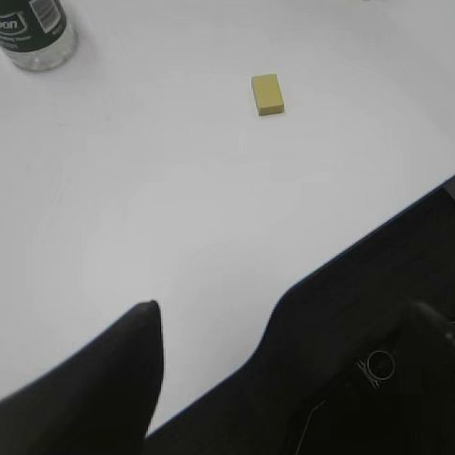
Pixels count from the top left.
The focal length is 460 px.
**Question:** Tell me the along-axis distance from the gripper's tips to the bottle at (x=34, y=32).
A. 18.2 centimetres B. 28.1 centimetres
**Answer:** B

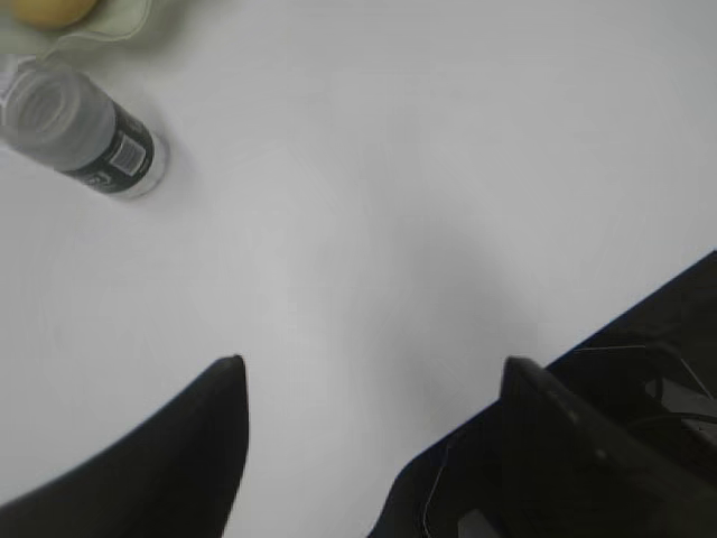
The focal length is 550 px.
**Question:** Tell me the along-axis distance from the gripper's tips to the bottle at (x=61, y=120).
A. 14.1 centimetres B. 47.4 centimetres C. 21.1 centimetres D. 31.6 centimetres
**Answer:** C

